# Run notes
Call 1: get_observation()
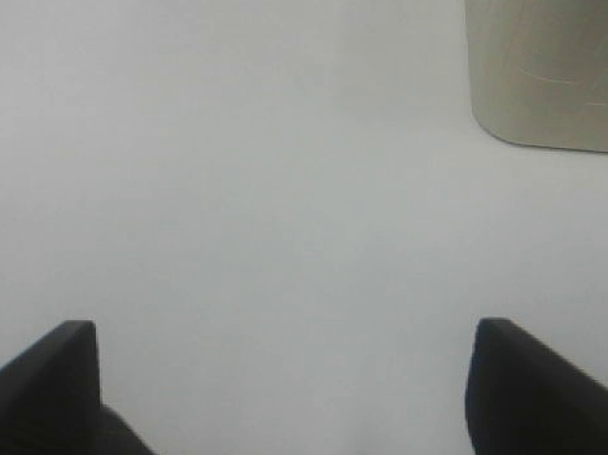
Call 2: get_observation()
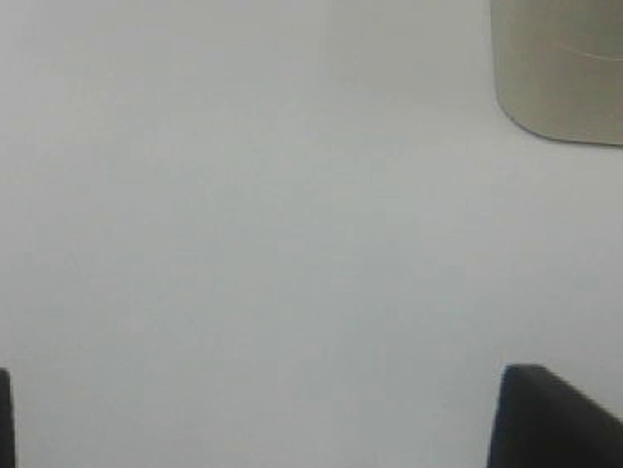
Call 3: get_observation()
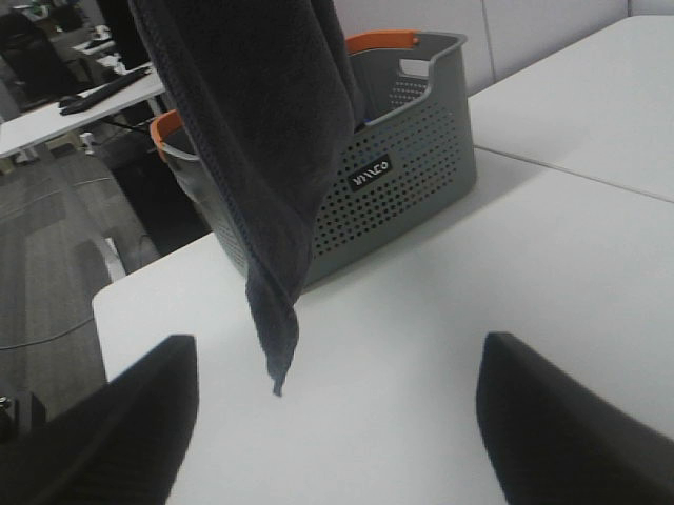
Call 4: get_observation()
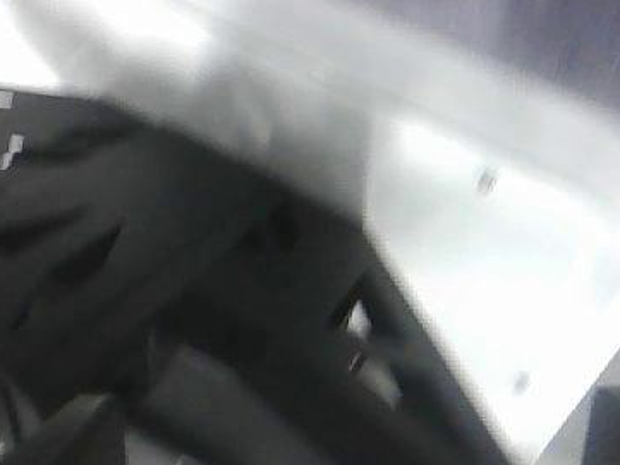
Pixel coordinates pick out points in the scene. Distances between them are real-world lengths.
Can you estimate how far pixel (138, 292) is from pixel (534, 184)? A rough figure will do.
About 0.17 m.
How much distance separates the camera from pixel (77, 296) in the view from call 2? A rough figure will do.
Roughly 0.35 m.
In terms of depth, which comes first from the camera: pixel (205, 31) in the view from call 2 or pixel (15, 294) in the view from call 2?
Pixel (15, 294) in the view from call 2, by the look of it.
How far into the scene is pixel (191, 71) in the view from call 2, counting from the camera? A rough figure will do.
0.42 m.
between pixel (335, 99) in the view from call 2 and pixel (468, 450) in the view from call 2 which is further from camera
Looks like pixel (335, 99) in the view from call 2.
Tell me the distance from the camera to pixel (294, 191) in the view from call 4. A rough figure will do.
I'd say 0.43 m.
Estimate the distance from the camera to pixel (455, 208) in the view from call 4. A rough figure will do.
0.40 m or so.
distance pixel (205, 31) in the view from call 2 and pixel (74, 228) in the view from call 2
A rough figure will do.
Around 0.13 m.
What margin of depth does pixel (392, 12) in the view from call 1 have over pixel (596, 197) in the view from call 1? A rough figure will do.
My estimate is 0.07 m.
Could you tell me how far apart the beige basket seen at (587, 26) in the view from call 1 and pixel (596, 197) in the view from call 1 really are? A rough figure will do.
I get 0.12 m.
